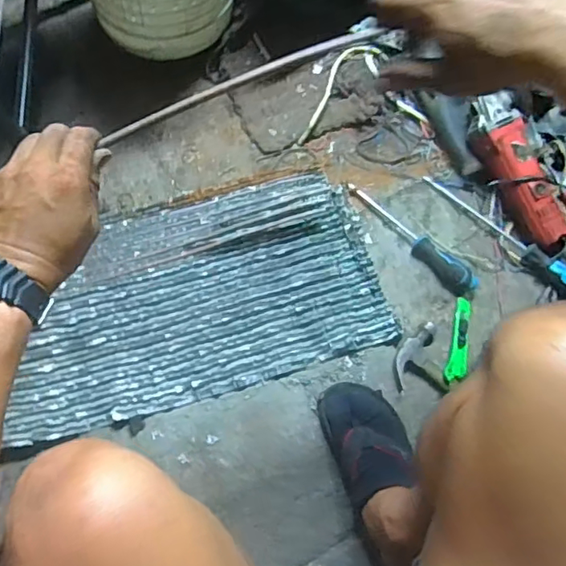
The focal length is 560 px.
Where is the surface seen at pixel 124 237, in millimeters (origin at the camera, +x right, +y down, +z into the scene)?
(-258, -72, 876)

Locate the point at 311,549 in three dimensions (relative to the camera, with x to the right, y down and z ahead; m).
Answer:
(0.035, 0.372, 0.775)

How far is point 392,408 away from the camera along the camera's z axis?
83.9 cm

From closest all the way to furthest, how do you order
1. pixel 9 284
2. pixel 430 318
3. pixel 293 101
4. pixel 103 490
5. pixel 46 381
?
pixel 103 490
pixel 9 284
pixel 46 381
pixel 430 318
pixel 293 101

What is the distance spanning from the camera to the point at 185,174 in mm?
932

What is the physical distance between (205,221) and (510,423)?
0.611 m

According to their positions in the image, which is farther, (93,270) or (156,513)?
(93,270)

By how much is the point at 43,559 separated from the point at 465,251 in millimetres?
797

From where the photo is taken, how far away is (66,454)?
34.9 centimetres

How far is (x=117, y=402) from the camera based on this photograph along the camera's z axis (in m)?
0.796

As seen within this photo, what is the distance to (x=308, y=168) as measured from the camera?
95.5cm

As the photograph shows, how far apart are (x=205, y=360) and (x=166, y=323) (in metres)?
0.083

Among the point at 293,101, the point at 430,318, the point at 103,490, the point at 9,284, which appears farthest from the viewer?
the point at 293,101

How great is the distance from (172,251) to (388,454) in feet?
1.435

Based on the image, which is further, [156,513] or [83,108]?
[83,108]

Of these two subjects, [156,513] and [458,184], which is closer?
[156,513]

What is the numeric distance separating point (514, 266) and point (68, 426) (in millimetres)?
734

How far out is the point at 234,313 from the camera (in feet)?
2.792

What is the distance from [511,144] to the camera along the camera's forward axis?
90.7 cm

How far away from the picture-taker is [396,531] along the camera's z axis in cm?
69.6

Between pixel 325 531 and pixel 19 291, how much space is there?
0.589 m

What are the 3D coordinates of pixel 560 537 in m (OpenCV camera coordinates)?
(0.173, 0.162, 0.368)

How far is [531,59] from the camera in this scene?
1.213 feet
